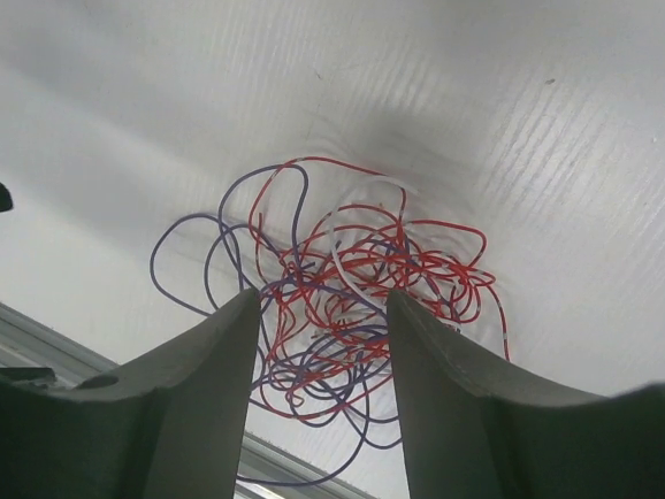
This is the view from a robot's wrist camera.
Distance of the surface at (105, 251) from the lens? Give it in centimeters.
About 27.2cm

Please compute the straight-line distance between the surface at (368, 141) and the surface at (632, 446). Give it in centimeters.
About 18.8cm

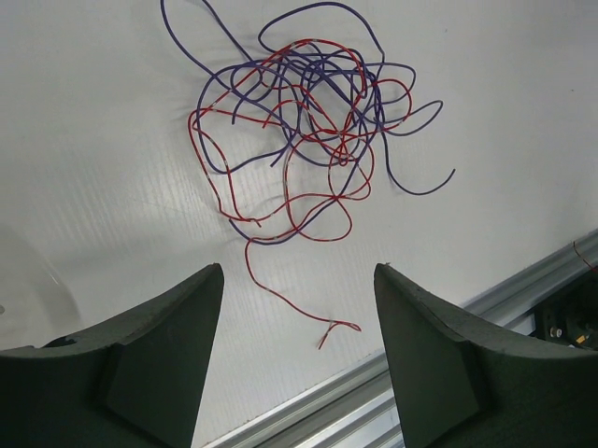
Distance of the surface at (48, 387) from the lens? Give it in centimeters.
About 5.0cm

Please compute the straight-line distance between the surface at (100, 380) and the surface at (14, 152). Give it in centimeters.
About 19.1cm

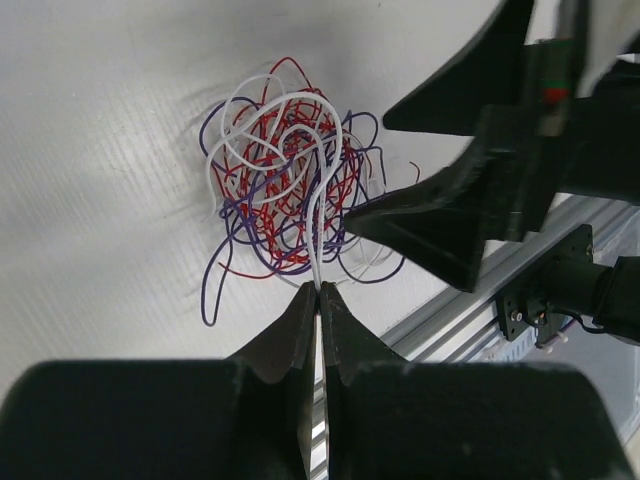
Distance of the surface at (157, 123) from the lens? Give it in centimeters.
About 22.9cm

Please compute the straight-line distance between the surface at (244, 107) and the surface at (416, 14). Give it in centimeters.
About 16.9cm

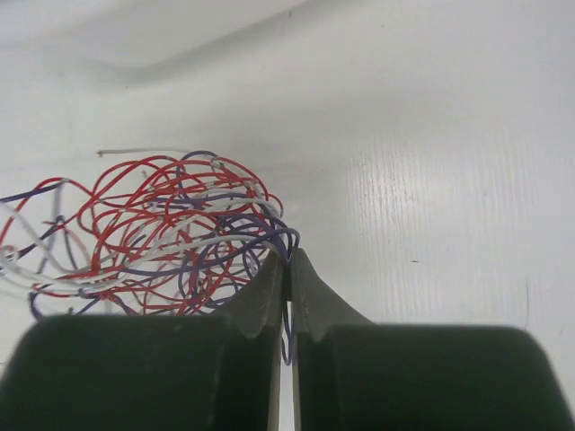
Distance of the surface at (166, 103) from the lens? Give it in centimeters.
About 30.1cm

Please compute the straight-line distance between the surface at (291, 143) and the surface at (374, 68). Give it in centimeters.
About 8.8cm

